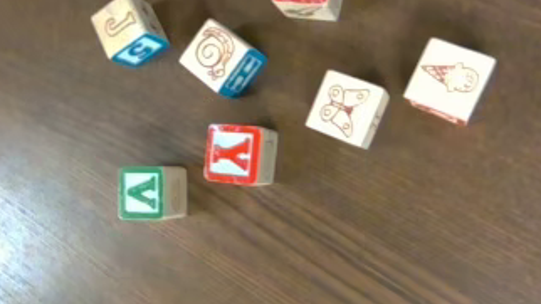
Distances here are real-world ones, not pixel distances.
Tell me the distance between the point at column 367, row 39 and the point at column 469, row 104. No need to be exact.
The straight-line distance between the point at column 367, row 39 and the point at column 469, row 104 is 7 centimetres.

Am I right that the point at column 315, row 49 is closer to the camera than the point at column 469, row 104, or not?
No

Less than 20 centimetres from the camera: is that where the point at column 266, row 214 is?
No

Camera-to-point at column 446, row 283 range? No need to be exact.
The image puts the point at column 446, row 283 at a depth of 29 centimetres.

